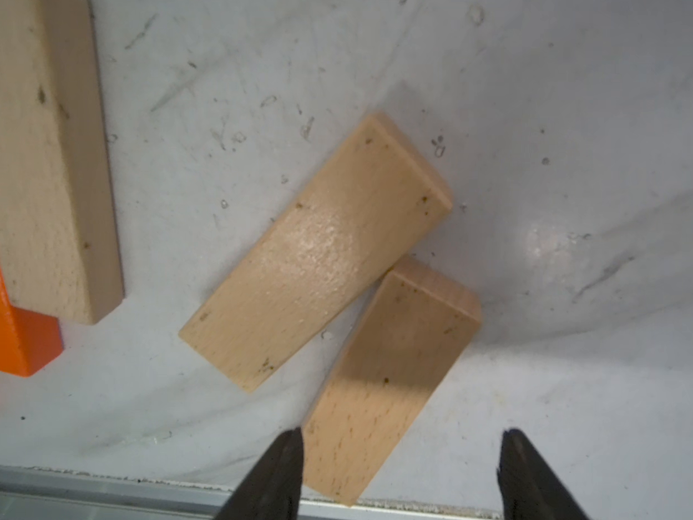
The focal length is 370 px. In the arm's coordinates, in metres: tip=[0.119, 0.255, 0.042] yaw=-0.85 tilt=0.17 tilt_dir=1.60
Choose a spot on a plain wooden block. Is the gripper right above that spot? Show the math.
Plain wooden block: at (377, 197)
Where the gripper would land: (411, 397)
Error right in the image ≈ -0.009 m
Error up in the image ≈ 0.057 m
Image right, in the arm's axes = (cos(yaw), sin(yaw)) = (cos(-0.85), sin(-0.85)) = (0.660, -0.751)
Image up, in the arm's axes = (-sin(yaw), cos(yaw)) = (0.751, 0.660)
Move = error right × image right + error up × image up = -0.009 × (0.660, -0.751) + 0.057 × (0.751, 0.660) = (0.037, 0.044) m
New position = tip + move = (0.119, 0.255) + (0.037, 0.044) = (0.156, 0.299) m
Distance to move = √(0.037² + 0.044²) = 0.057 m
Lined up (within 0.02 m)? 0.057 ≥ 0.02, so no
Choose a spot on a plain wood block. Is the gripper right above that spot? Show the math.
Plain wood block: at (14, 30)
Where the gripper would land: (411, 397)
Error right in the image ≈ -0.095 m
Error up in the image ≈ 0.092 m
Image right, in the arm's axes = (cos(yaw), sin(yaw)) = (cos(-0.85), sin(-0.85)) = (0.660, -0.751)
Image up, in the arm's axes = (-sin(yaw), cos(yaw)) = (0.751, 0.660)
Move = error right × image right + error up × image up = -0.095 × (0.660, -0.751) + 0.092 × (0.751, 0.660) = (0.006, 0.132) m
New position = tip + move = (0.119, 0.255) + (0.006, 0.132) = (0.125, 0.387) m
Distance to move = √(0.006² + 0.132²) = 0.132 m
Lined up (within 0.02 m)? 0.132 ≥ 0.02, so no
